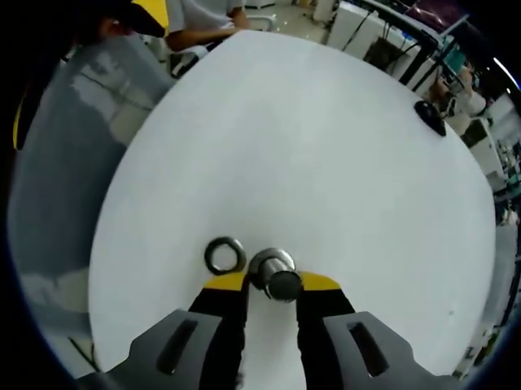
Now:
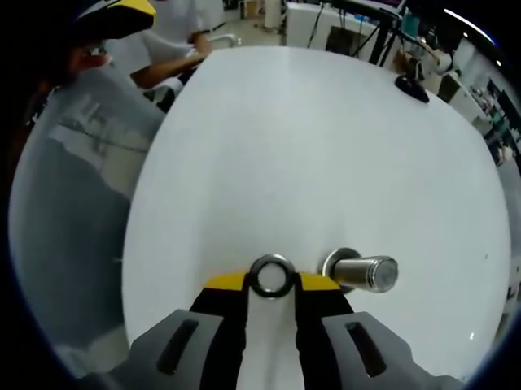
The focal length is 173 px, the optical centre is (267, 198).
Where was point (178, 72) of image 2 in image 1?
[209, 42]
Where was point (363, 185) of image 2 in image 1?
[334, 198]
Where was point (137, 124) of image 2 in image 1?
[147, 85]
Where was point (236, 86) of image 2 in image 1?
[248, 68]
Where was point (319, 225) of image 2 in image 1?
[271, 223]
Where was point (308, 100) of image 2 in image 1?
[313, 98]
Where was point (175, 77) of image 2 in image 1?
[203, 46]
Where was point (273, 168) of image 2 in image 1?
[247, 156]
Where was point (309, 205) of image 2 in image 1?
[268, 200]
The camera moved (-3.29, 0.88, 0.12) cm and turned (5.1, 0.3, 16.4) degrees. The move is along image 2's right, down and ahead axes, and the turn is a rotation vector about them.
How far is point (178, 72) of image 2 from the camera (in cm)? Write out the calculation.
Match in image 1: (209, 42)
Lens distortion: too large to triangulate
Depth ≈ 48.5 cm
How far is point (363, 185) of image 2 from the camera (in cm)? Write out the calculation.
Match in image 1: (334, 198)
Lens distortion: too large to triangulate
Depth ≈ 14.9 cm
